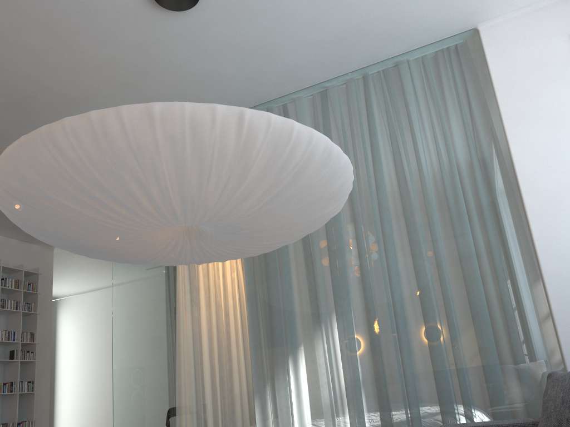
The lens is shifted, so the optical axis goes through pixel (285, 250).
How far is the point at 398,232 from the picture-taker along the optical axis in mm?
2920

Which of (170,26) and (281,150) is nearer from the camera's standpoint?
(281,150)

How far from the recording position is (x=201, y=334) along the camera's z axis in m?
3.32

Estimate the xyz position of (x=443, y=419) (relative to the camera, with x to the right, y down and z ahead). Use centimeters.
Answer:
(84, 89, 260)

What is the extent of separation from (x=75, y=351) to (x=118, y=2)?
22.3ft

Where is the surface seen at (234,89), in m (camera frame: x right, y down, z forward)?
(-0.34, -1.09, 3.34)

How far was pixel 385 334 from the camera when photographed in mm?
2820

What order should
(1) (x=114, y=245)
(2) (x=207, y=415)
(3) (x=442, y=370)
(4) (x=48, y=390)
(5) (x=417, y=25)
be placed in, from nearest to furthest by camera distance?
(1) (x=114, y=245), (3) (x=442, y=370), (5) (x=417, y=25), (2) (x=207, y=415), (4) (x=48, y=390)

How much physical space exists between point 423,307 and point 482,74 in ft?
4.68

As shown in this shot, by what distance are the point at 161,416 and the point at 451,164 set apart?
97.0 inches

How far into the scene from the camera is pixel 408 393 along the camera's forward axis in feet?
8.86

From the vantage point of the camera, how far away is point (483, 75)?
291 centimetres

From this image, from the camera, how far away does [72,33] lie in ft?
8.84

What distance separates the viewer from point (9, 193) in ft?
5.65

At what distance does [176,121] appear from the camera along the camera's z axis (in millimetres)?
1461

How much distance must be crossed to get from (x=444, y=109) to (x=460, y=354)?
1444 millimetres

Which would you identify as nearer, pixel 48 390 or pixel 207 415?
pixel 207 415

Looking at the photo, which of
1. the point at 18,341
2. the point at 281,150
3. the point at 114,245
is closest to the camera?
the point at 281,150

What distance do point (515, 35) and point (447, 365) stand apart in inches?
77.0

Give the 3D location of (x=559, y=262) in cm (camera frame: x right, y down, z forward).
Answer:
(141, 6, 254)

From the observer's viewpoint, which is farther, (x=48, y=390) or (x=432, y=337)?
(x=48, y=390)

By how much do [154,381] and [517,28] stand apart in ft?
10.5

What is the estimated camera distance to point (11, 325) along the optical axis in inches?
207
